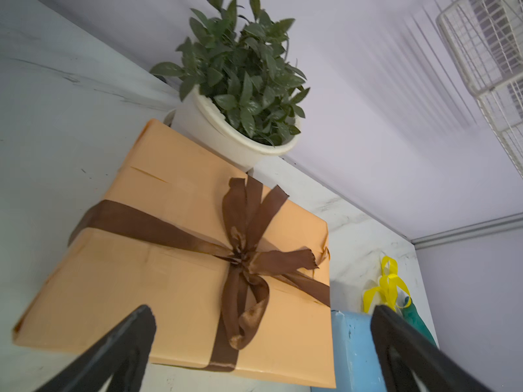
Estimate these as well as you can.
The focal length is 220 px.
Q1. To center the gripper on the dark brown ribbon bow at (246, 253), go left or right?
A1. Going by the photo, left.

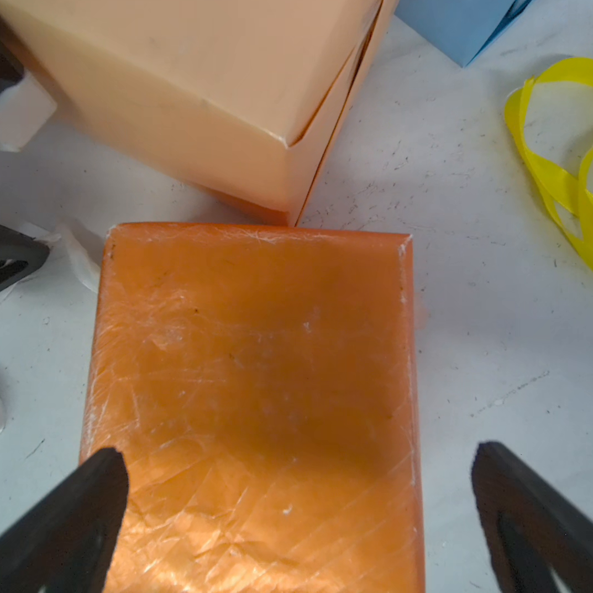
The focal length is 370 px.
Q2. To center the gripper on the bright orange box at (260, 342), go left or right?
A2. Going by the photo, left.

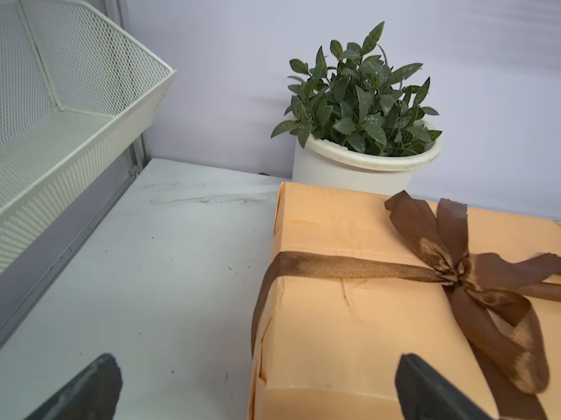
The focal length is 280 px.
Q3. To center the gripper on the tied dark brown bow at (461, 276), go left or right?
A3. Going by the photo, right.

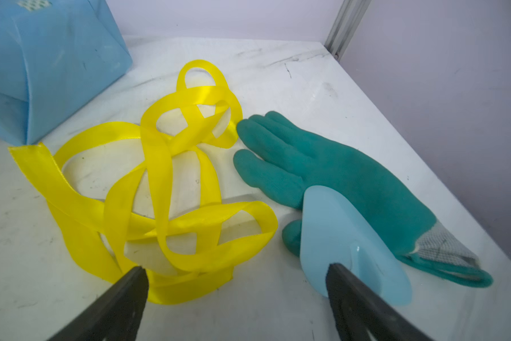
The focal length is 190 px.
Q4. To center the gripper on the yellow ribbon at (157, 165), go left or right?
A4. Going by the photo, left.

